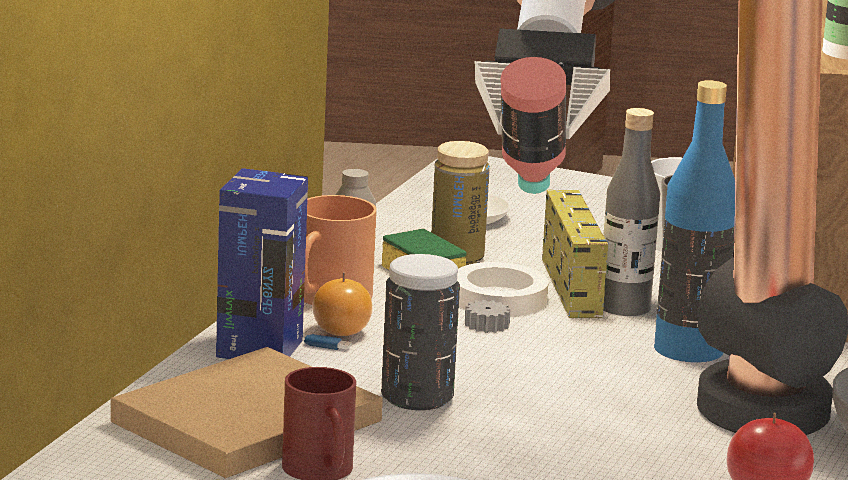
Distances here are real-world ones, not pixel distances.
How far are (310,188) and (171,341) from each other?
42.0 centimetres

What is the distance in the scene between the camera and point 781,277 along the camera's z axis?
8.300 ft

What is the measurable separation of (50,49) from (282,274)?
14.13 inches

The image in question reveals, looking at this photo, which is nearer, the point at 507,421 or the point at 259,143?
the point at 507,421

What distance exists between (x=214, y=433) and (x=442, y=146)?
2.110 feet

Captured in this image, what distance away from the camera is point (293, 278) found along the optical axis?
267.9cm

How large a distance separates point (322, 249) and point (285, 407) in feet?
1.43

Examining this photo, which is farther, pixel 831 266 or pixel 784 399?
pixel 831 266

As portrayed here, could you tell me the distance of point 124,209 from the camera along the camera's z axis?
2.96 m

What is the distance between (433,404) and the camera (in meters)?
2.58

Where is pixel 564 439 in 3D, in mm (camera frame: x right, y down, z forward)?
(140, 199, 2539)

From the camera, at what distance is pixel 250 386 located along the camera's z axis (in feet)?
8.39

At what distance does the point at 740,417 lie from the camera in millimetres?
2562

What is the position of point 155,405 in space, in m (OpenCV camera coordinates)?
(-0.264, 0.163, 2.503)

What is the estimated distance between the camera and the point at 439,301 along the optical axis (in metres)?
2.55

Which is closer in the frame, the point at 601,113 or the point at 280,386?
the point at 280,386

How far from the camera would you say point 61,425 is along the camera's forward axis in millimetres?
2901
